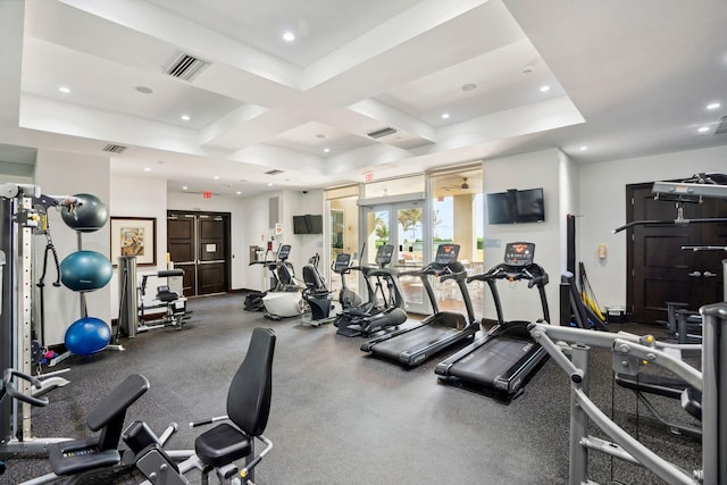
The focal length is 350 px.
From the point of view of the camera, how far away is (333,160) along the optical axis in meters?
7.61

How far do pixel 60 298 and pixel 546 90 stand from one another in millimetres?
7353

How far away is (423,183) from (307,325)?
148 inches

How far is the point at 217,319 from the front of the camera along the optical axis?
715 centimetres

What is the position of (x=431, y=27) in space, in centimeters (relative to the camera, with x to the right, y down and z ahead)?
(51, -161, 262)

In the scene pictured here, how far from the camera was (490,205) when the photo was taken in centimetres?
613

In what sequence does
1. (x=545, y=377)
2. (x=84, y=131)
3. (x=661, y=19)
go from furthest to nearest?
(x=84, y=131), (x=545, y=377), (x=661, y=19)

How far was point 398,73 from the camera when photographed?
329 centimetres

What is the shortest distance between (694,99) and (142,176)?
30.1 feet

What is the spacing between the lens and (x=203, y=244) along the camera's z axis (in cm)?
1025

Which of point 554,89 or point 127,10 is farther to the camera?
point 554,89

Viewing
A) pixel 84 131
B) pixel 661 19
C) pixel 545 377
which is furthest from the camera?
pixel 84 131

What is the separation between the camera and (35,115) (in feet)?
14.2

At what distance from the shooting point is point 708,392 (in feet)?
4.45

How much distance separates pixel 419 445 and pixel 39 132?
18.6 feet

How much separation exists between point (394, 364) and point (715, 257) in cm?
550

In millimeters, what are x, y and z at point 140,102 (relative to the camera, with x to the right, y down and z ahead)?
(-2970, -1859, 4648)

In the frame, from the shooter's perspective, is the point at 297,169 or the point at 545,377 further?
the point at 297,169

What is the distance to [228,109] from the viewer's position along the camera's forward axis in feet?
16.1

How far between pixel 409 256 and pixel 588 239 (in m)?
3.44

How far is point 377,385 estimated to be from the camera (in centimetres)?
381

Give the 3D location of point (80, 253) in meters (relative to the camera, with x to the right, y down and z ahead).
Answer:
(-3.53, 0.14, 4.35)

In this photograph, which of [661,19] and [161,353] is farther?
[161,353]
